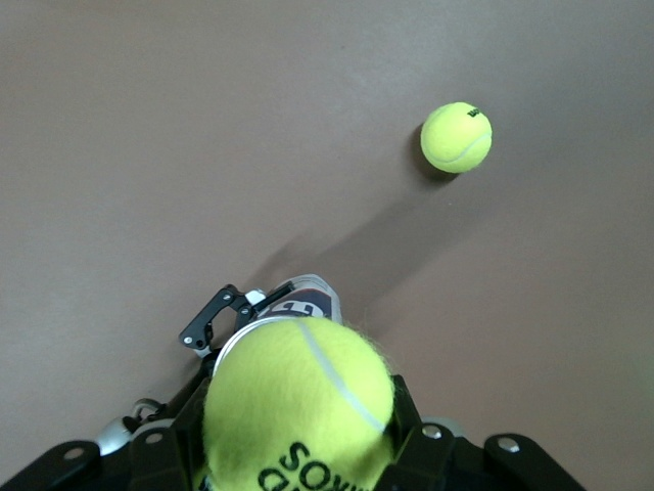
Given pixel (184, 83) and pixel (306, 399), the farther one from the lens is pixel (184, 83).
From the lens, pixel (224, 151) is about 404 mm away.
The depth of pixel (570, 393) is 482 mm.
